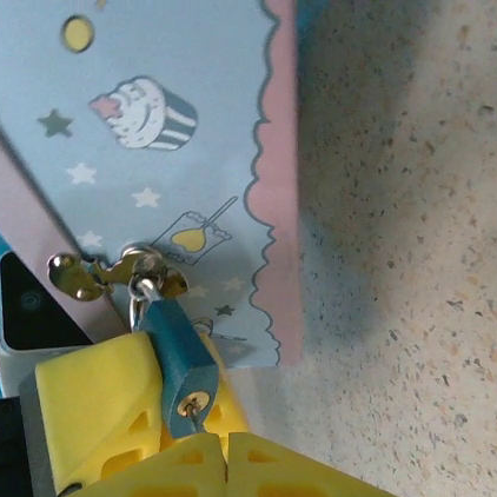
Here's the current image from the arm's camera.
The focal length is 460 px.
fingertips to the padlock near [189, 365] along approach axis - 13 mm
